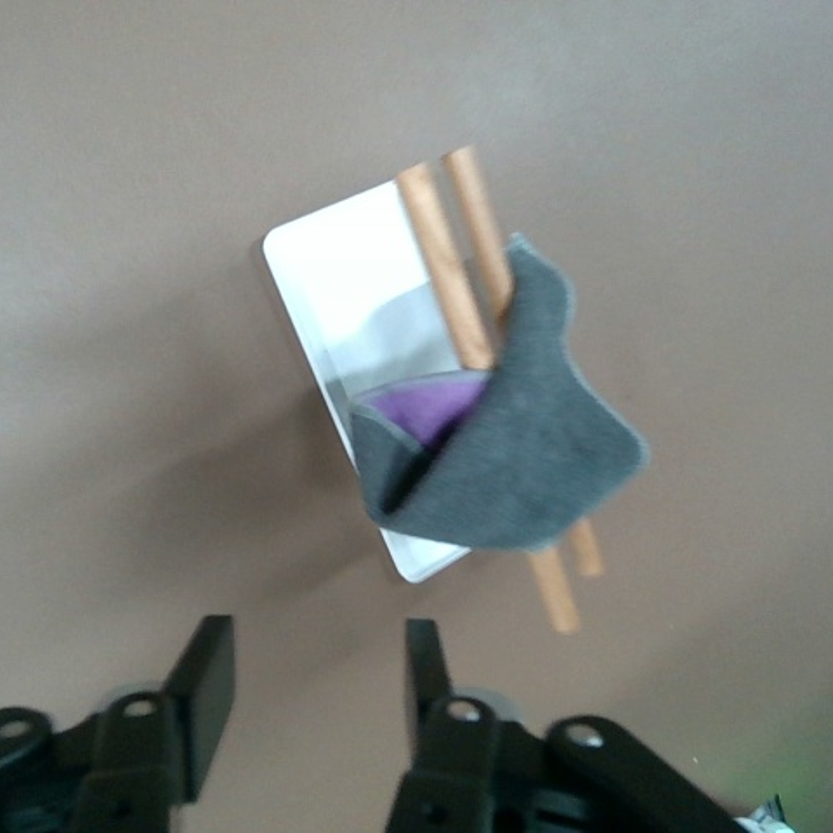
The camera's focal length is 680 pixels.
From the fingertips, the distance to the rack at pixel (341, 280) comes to 28.5 centimetres.
